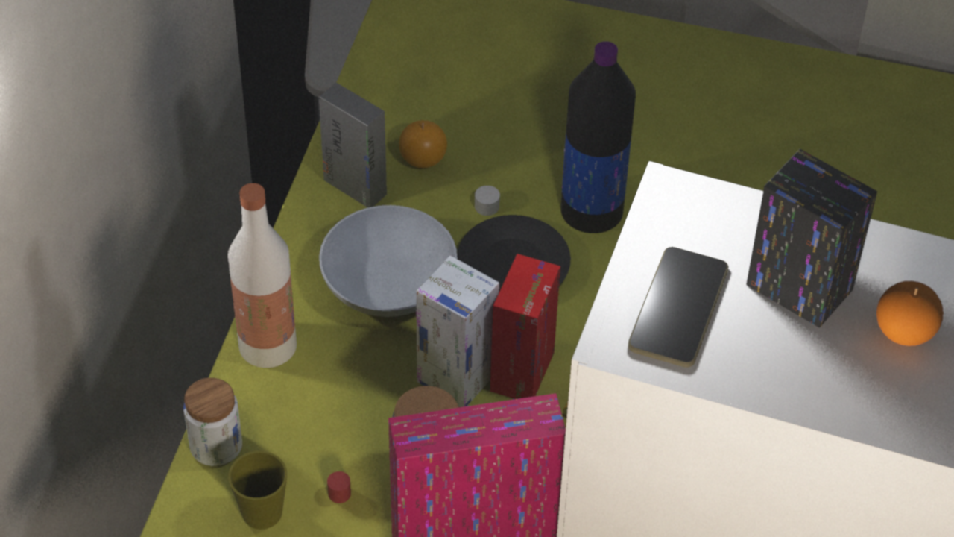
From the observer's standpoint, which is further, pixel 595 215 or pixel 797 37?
pixel 797 37

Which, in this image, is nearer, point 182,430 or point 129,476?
point 129,476

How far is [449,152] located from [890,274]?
2.897 feet

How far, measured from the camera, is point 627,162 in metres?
2.763

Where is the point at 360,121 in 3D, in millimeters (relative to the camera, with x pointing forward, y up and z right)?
(2736, 196, -156)

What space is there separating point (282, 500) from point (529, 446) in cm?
37.3

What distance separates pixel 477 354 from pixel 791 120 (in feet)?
2.249

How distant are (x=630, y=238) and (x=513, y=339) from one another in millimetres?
362

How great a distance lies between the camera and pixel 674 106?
299.9cm

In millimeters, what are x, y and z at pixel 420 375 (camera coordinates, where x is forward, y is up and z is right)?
(2653, -139, -73)

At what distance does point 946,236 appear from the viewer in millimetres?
2846

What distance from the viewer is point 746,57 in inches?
120.70

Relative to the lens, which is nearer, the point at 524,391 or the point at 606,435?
the point at 606,435

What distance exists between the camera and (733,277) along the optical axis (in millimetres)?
2212

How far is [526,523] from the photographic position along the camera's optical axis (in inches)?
94.80

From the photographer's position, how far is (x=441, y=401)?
2.481 m

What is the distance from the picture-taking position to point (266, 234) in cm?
251.9

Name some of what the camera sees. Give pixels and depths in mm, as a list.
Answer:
- bowl (383, 258): 2798 mm
- jar (212, 421): 2507 mm
